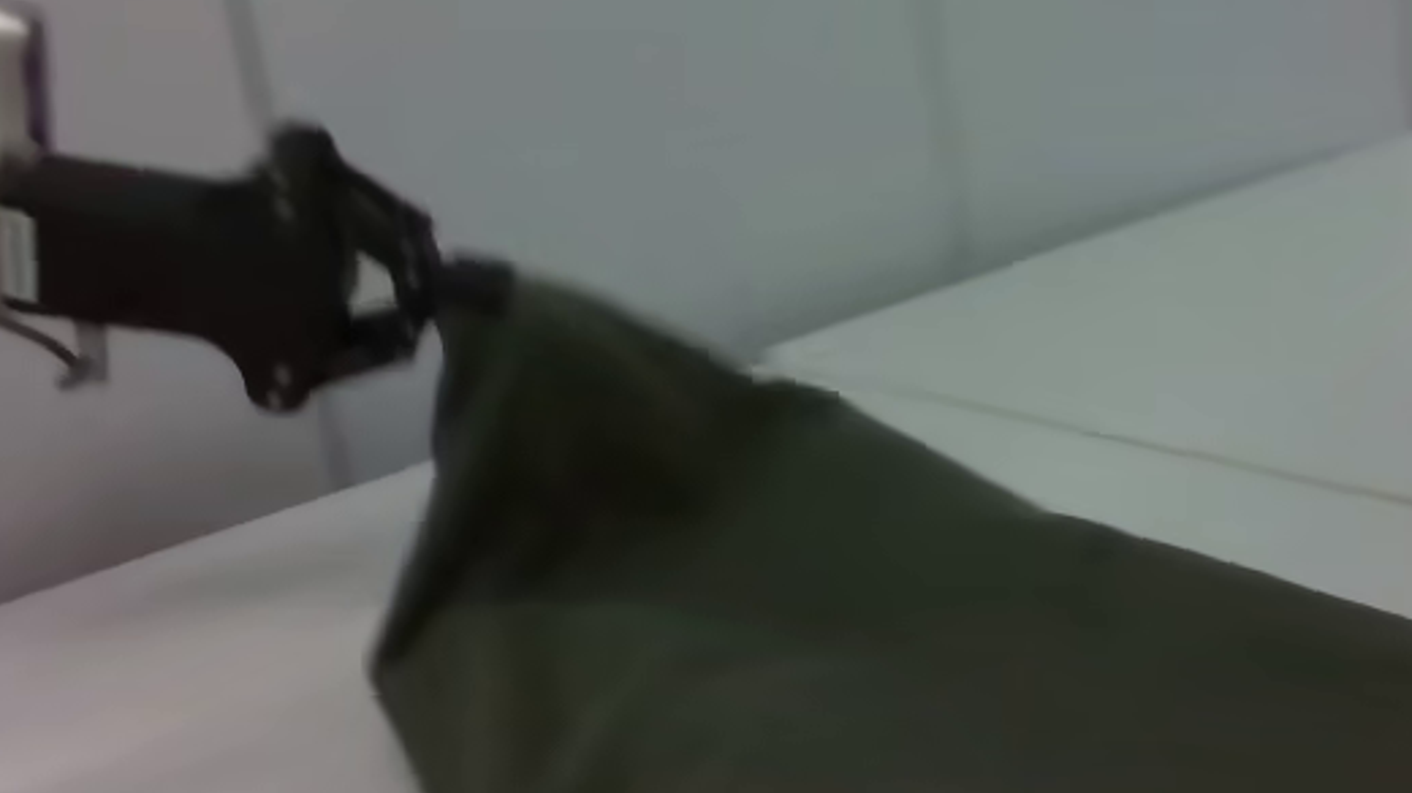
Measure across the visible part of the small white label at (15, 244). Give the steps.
Real size ≈ 3.1 cm
Endpoints: (13, 211), (21, 300)
Size in pixels = √((21 − 13)² + (300 − 211)²) = 89 px
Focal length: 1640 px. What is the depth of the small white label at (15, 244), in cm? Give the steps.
Depth = focal length × real size ÷ size in pixels = 1640 × 3.1 ÷ 89 = 57.1 cm
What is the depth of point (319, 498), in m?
0.774
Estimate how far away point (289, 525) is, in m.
0.743
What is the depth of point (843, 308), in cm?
98.3
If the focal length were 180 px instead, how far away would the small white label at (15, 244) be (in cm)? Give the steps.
Depth = focal length × real size ÷ size in pixels = 180 × 3.1 ÷ 89 = 6.3 cm
